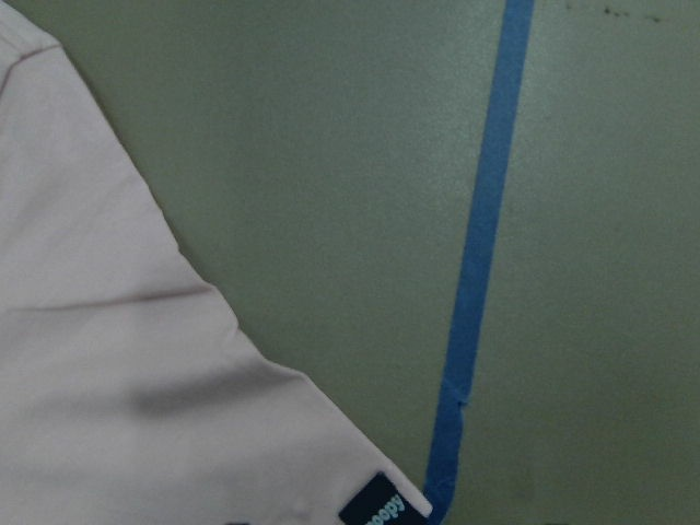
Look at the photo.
**Question:** Distance from the point at column 676, row 182 to the point at column 166, row 478, in cm?
**Answer:** about 20.3 cm

**Question:** Which is closer to where the photo was taken from, the small black sleeve tag or the point at column 26, row 54?
**Answer:** the small black sleeve tag

